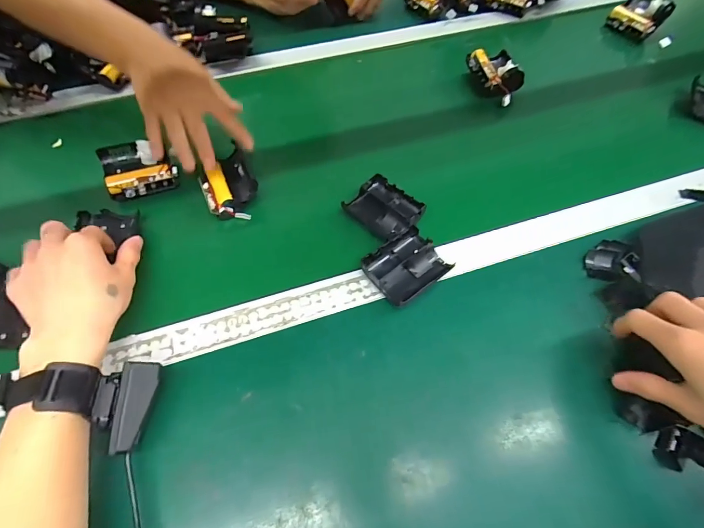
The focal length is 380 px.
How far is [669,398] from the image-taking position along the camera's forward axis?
29.3 centimetres

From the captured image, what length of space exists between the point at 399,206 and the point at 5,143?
2.041 ft

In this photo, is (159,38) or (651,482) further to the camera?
(159,38)

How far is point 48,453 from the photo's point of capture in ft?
0.83

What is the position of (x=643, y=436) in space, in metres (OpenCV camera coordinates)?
(0.265, 0.157, 0.345)

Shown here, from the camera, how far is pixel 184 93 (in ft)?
1.50

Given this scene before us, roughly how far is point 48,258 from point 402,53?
599 millimetres

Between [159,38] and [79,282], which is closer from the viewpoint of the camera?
[79,282]

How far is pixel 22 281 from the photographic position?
32.1 centimetres

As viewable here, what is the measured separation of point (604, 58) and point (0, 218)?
3.429ft

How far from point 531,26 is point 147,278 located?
85.9cm

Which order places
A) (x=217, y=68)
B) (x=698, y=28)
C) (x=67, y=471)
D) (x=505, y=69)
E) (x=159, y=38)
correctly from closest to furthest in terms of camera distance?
(x=67, y=471)
(x=159, y=38)
(x=505, y=69)
(x=217, y=68)
(x=698, y=28)

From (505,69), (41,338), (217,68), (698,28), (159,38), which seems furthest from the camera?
(698,28)

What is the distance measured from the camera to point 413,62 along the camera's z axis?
26.13 inches

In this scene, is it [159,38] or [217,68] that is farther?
[217,68]

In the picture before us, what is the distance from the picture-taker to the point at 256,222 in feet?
1.75

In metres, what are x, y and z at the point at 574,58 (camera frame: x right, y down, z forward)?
(0.444, -0.409, 0.756)

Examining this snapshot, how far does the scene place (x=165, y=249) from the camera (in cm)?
47.1

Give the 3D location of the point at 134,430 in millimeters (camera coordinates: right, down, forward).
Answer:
(-174, 133, 302)

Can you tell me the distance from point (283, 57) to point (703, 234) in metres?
0.64

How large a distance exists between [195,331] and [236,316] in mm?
42

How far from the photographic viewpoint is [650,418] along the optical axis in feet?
1.09

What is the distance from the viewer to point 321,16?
27.05 inches
